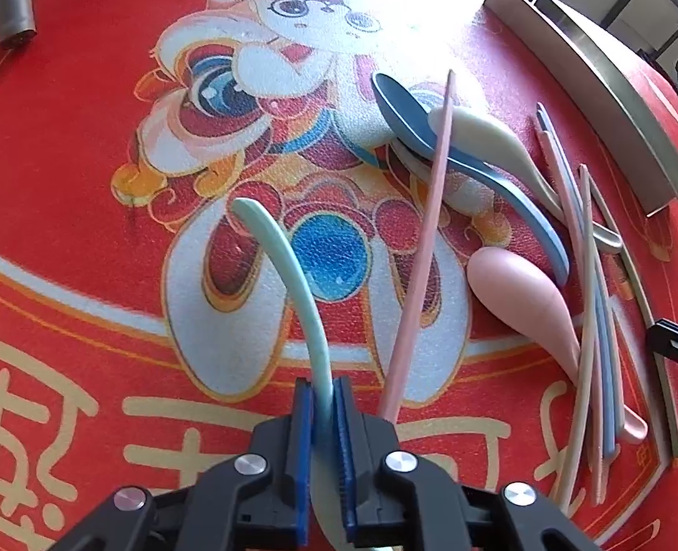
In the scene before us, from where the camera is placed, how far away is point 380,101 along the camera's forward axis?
177 mm

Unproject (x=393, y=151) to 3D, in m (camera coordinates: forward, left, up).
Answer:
(0.193, -0.029, 0.065)

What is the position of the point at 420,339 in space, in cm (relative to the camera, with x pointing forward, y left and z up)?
(15.9, -3.4, -2.7)

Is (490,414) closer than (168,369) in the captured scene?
No

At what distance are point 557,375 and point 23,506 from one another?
25.3cm

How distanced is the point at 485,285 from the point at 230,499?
0.142 metres

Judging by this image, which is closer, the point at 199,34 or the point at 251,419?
the point at 251,419

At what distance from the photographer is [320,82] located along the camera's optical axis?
0.201 m

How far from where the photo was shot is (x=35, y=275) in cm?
12.6

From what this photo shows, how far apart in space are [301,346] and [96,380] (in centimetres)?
8.1

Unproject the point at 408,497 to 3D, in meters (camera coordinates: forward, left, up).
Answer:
(0.069, -0.015, -0.046)

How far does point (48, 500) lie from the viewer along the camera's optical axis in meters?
0.096

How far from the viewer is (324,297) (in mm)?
155

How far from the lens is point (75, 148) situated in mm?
150

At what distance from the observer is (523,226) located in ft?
0.653

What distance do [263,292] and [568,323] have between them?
0.471 feet

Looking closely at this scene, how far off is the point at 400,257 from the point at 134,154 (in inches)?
5.26

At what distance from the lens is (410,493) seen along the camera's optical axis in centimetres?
6.9

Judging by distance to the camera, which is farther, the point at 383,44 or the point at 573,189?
the point at 383,44

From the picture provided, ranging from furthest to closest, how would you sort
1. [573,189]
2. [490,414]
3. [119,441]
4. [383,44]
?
[383,44] > [573,189] > [490,414] > [119,441]

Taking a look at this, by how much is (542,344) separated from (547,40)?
0.965 ft

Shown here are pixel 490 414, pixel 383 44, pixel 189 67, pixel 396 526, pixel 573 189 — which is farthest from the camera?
pixel 383 44

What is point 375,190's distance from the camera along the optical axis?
18.0 centimetres
